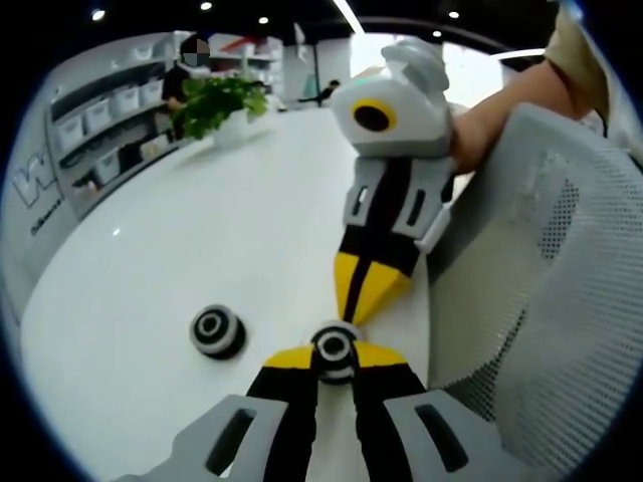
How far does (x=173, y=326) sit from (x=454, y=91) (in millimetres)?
5359

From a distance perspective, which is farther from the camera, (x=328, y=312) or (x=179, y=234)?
(x=179, y=234)

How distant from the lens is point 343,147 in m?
0.500

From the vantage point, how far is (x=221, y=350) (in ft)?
0.412

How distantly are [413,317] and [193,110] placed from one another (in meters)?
0.796

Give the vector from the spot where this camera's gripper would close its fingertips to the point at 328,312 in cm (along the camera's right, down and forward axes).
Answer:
(-0.4, -0.7, 4.9)

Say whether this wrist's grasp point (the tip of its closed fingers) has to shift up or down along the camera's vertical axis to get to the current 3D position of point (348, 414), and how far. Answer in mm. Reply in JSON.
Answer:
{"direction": "down", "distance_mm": 47}

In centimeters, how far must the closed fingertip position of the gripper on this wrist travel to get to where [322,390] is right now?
3.6

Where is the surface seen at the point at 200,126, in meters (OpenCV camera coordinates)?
(-0.443, -0.419, 0.554)

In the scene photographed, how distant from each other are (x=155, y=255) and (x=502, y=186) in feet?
1.372

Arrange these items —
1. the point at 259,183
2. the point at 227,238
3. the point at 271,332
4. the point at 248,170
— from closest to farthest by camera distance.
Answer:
1. the point at 271,332
2. the point at 227,238
3. the point at 259,183
4. the point at 248,170

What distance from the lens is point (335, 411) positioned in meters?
0.107

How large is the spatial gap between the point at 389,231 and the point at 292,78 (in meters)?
5.026

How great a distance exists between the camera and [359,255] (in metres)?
0.148

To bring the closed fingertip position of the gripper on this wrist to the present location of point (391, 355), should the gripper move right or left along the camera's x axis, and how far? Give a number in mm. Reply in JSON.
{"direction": "right", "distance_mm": 26}

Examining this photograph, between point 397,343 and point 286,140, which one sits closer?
point 397,343

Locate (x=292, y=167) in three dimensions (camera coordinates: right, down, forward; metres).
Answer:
(-0.072, -0.162, 0.408)

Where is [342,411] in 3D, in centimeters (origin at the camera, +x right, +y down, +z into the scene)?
(0.9, 10.4, 10.6)

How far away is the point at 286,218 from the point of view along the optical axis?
0.267 meters

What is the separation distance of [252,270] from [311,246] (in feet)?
0.217

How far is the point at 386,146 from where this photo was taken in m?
0.130

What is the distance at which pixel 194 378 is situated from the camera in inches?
4.67

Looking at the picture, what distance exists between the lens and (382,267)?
0.448 feet

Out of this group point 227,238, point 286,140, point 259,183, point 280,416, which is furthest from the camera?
point 286,140

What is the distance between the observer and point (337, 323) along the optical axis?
0.137 metres

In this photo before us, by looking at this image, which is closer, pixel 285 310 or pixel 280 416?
pixel 280 416

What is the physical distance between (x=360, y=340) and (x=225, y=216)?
25.6cm
